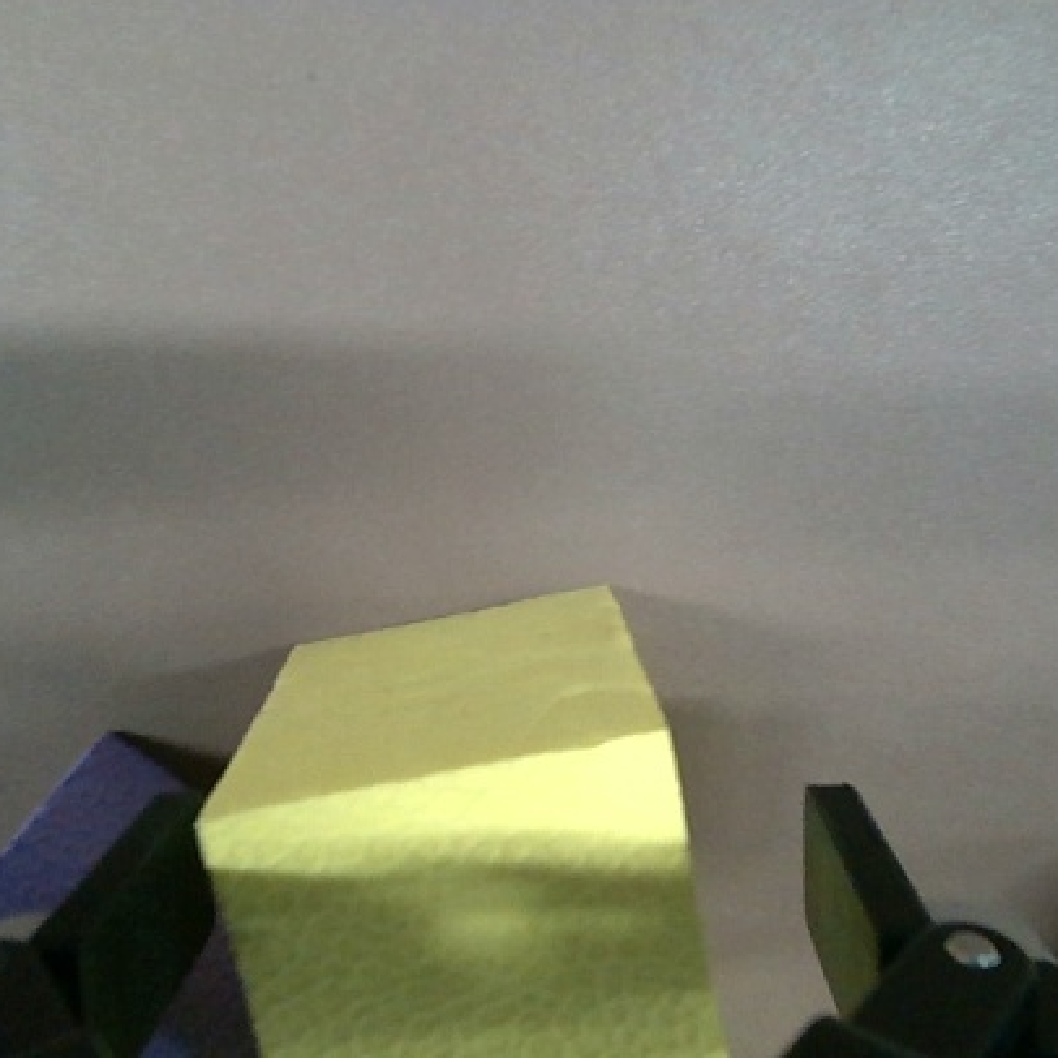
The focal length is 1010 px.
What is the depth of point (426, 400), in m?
0.181
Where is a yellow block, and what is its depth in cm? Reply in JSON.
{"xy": [446, 829], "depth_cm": 12.7}
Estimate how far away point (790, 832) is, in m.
0.198
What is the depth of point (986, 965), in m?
0.101
